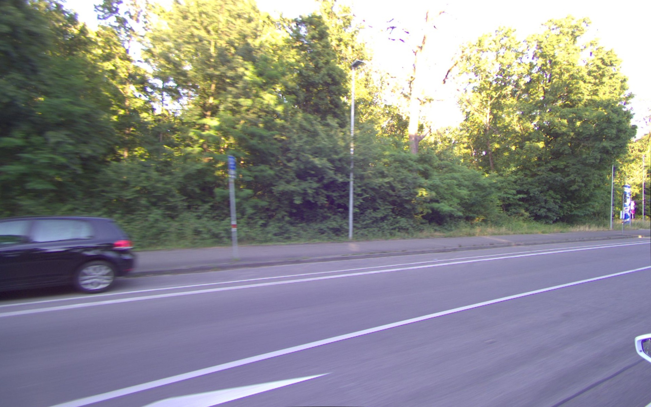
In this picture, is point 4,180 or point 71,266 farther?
point 4,180

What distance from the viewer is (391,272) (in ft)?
28.8

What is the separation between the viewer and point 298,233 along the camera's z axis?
1590 cm

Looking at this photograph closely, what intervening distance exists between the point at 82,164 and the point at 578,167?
116 ft

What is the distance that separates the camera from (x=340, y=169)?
17.3 metres

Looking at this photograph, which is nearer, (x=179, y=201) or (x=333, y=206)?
(x=179, y=201)

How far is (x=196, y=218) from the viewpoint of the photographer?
1447cm

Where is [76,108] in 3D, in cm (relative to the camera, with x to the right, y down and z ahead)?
(-846, -315, 1123)

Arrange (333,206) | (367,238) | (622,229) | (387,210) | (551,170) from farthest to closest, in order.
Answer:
(551,170), (622,229), (387,210), (333,206), (367,238)

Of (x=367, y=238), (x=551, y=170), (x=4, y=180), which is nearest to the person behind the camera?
(x=4, y=180)

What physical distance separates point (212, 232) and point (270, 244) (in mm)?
2415

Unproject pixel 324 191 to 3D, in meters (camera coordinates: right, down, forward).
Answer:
(-0.18, -0.72, 17.23)

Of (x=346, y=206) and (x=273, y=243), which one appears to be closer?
(x=273, y=243)

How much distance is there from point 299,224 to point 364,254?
16.5 feet

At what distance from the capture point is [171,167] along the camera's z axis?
14521mm

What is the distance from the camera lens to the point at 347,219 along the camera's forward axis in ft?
56.0

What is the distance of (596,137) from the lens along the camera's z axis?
27610 mm

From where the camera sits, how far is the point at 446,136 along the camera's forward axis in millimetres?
37346

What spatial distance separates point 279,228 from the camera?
16.0 m

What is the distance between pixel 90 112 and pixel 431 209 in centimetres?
1900

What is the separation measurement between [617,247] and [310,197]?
14.4m

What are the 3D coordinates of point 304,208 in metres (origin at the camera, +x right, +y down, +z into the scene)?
(-1.22, 0.12, 17.70)

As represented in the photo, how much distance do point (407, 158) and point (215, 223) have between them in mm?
12354
